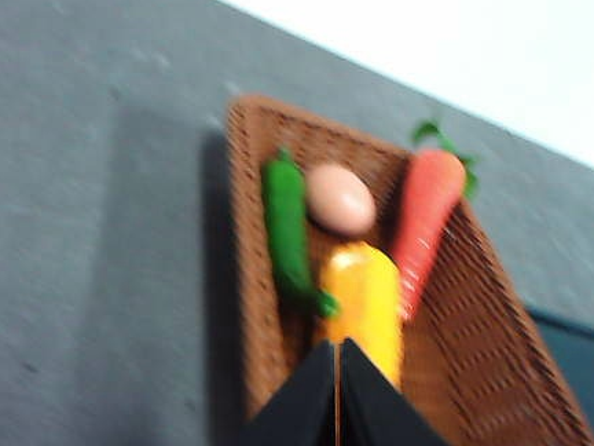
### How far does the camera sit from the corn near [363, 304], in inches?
13.0 inches

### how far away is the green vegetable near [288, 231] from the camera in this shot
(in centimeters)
38.1 centimeters

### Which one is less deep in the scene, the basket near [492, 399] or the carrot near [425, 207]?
the basket

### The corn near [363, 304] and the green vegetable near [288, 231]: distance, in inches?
3.0 inches

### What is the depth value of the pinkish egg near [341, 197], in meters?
0.425 meters

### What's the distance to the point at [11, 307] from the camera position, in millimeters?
303 millimeters

